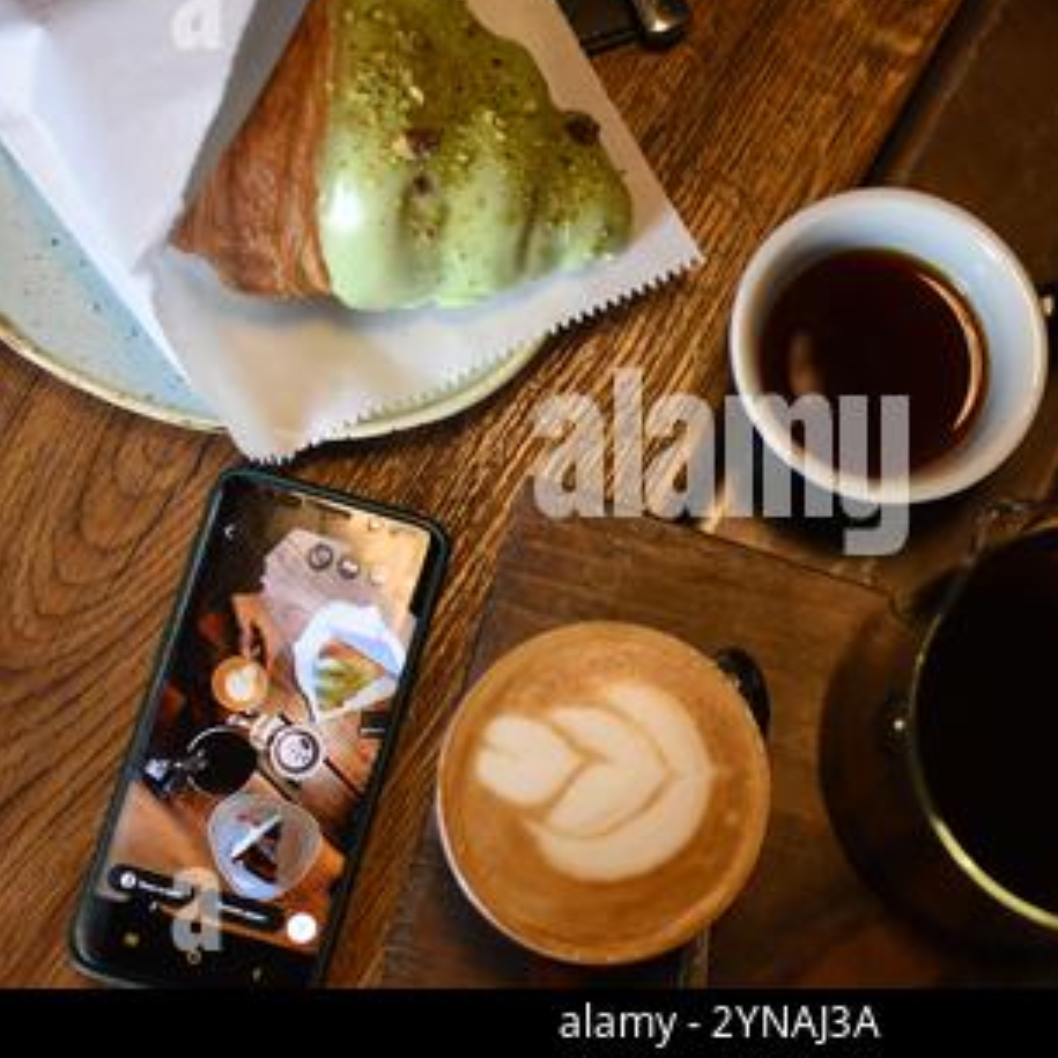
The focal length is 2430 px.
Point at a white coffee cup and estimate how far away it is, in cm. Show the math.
Pixel: (962, 272)
Endpoints: (785, 223), (1021, 438)
Size in the image = √((1021 − 785)² + (438 − 223)²) = 319 px
Real size ≈ 8.9 cm
Distance = focal length × real size / size in the image = 2430 × 8.9 / 319 = 67.8 cm
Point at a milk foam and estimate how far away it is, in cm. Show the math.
Pixel: (601, 782)
Endpoints: (473, 764), (709, 796)
Size in the image = √((709 − 473)² + (796 − 764)²) = 238 px
Real size ≈ 6.3 cm
Distance = focal length × real size / size in the image = 2430 × 6.3 / 238 = 64.3 cm
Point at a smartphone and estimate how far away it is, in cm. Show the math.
Pixel: (258, 740)
Endpoints: (175, 983), (348, 497)
Size in the image = √((348 − 175)² + (983 − 497)²) = 516 px
Real size ≈ 14.4 cm
Distance = focal length × real size / size in the image = 2430 × 14.4 / 516 = 67.8 cm
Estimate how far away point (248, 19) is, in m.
0.65
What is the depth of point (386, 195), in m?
0.65
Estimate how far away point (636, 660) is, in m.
0.65
